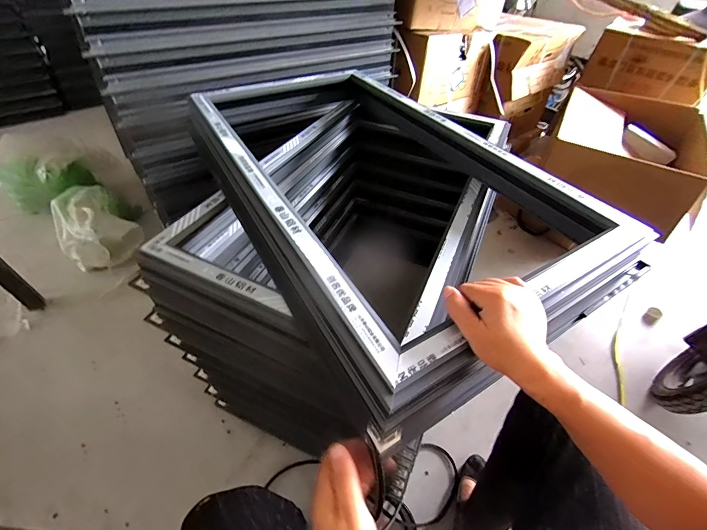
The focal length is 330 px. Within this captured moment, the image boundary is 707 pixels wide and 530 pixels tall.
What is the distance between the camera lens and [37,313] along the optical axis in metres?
1.157

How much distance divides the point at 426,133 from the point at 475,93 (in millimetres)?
889

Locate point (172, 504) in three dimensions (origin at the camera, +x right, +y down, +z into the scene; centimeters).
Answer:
(-45.5, 60.2, 82.0)

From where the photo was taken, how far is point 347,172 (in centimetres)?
121.7

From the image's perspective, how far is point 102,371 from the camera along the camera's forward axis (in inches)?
40.75

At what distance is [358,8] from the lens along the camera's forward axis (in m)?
1.056

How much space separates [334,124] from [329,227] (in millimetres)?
381

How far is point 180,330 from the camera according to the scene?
1.992ft

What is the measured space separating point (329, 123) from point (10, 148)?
56.65 inches

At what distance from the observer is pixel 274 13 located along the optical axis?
41.69 inches

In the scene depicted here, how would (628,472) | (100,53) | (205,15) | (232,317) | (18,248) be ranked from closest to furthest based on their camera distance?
(628,472), (232,317), (100,53), (205,15), (18,248)

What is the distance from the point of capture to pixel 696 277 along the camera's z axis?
114.3 cm

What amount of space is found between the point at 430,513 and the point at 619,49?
1.957 meters

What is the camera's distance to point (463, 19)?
1.226 m

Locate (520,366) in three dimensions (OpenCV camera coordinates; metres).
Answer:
(0.165, 0.101, 0.322)

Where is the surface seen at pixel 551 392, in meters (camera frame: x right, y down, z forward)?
(0.192, 0.124, 0.316)

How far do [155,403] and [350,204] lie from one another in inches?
36.50

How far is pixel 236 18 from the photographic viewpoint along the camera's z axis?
1036 millimetres

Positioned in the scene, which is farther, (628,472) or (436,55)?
(436,55)

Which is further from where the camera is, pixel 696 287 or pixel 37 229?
pixel 37 229

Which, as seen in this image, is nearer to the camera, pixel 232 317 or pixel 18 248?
pixel 232 317

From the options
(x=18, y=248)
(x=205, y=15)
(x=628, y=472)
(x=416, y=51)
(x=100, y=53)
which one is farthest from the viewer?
(x=18, y=248)

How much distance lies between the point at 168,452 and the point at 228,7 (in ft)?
4.356
